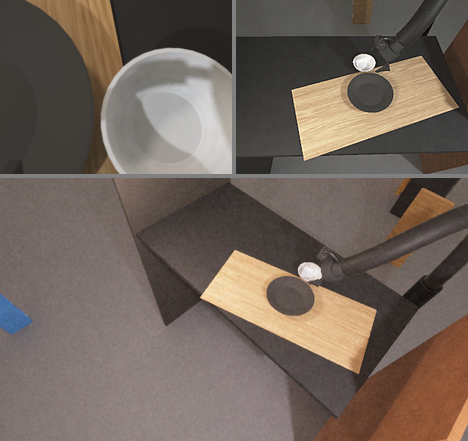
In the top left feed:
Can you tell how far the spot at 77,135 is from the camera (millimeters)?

about 165 mm

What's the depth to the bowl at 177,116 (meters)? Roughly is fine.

about 0.19 m

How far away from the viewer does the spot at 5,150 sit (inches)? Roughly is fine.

about 7 in

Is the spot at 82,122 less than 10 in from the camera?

yep

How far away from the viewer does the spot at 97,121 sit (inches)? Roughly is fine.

about 7 in

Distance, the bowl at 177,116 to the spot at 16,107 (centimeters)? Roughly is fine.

about 12 cm

